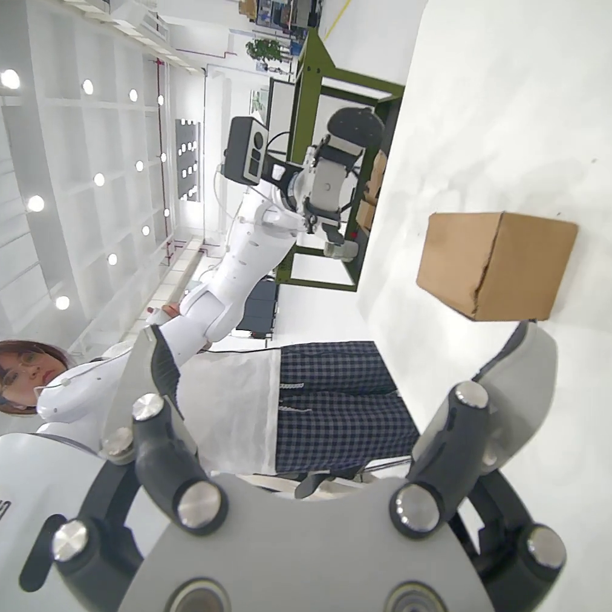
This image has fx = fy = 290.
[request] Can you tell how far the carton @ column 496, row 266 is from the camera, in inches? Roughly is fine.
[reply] Depth: 9 in.
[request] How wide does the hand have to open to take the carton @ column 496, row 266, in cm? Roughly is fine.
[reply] It's about 8 cm across.
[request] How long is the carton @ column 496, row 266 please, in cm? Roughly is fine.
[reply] Somewhere around 12 cm.
